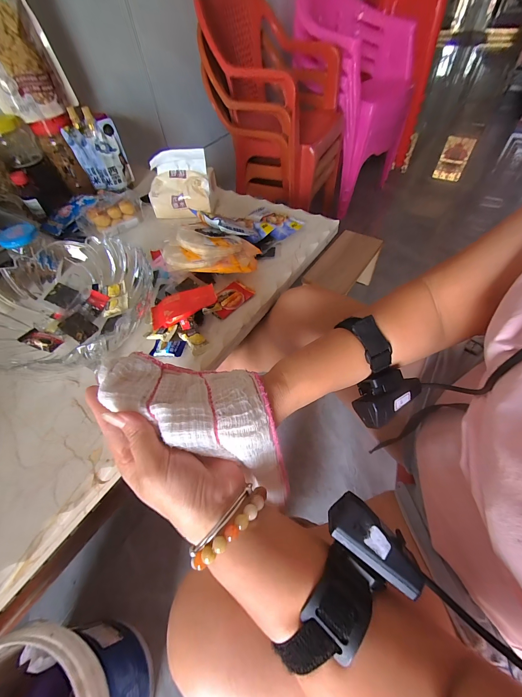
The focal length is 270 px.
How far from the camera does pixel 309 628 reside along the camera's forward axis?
0.574ft

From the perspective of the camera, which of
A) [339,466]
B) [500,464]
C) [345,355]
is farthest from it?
[339,466]

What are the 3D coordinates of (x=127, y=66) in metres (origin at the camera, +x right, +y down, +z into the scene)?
(-0.424, -0.899, 0.875)

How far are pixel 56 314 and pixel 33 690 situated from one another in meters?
0.567

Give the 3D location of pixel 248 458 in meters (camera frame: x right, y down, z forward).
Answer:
(-0.010, 0.089, 0.223)

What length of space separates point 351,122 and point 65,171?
1.089 metres

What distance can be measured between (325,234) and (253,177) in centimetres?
62.7

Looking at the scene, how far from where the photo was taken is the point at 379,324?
0.914 feet

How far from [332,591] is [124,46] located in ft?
4.325

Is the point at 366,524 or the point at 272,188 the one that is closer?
the point at 366,524

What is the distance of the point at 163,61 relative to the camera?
87.5 centimetres

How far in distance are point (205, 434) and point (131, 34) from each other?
1172 millimetres

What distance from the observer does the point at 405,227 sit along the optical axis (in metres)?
1.419

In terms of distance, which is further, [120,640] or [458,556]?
[120,640]

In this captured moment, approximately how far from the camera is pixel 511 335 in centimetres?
18.7

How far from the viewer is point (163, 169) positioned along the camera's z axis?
57.5 cm

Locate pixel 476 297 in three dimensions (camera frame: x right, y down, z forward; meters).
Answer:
(0.195, -0.046, 0.249)

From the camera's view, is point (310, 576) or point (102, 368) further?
point (102, 368)

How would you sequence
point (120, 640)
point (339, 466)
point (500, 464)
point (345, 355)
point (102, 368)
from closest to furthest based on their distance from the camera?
point (500, 464)
point (102, 368)
point (345, 355)
point (120, 640)
point (339, 466)

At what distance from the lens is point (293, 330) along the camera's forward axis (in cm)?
40.9

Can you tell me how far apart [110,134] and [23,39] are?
0.180m

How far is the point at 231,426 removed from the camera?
0.703 ft

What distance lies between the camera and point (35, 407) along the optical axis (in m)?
0.362
